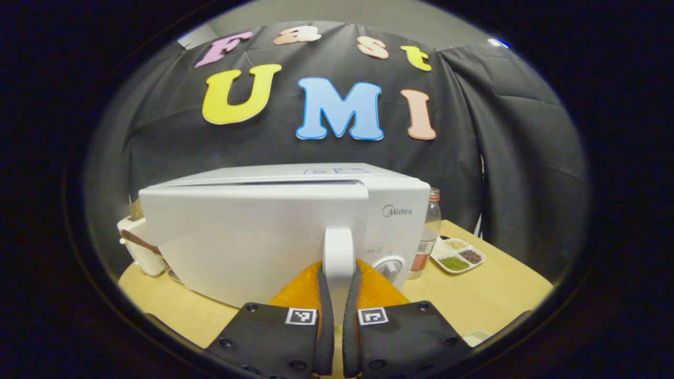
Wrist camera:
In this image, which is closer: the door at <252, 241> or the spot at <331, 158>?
The door at <252, 241>.
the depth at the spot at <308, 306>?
Roughly 2.9 in.
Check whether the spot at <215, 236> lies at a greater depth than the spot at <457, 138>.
No.
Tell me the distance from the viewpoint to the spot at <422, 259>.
Roughly 12.1 in.
